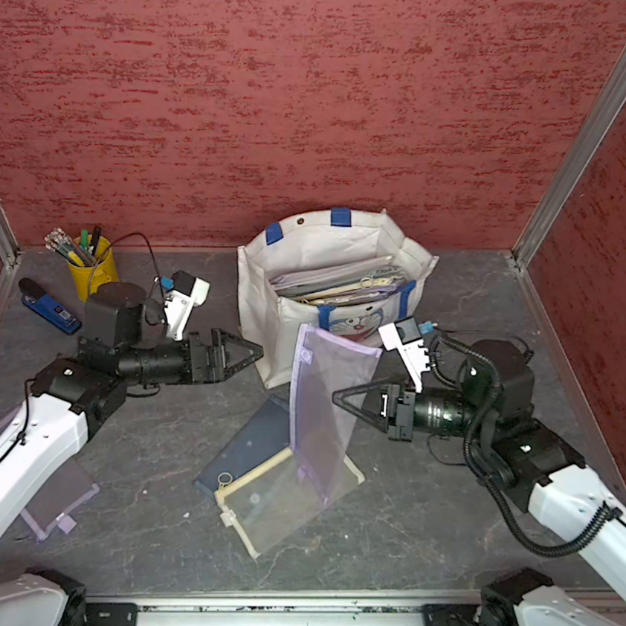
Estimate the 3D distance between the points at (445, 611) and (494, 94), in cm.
85.3
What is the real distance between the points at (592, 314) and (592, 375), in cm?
12.0
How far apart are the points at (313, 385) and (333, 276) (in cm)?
27.1
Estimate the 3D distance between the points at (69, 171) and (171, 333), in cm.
57.5
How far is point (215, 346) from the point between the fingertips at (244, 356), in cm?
10.1
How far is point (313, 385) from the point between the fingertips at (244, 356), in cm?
10.2
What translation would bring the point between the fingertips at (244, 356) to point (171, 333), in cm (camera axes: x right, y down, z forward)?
-9.4, -3.4, -4.8
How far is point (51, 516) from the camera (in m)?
0.84
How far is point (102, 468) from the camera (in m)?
0.92
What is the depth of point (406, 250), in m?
0.95
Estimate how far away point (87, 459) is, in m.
0.92
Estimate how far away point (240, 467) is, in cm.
90.6
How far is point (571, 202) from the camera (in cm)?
110.5
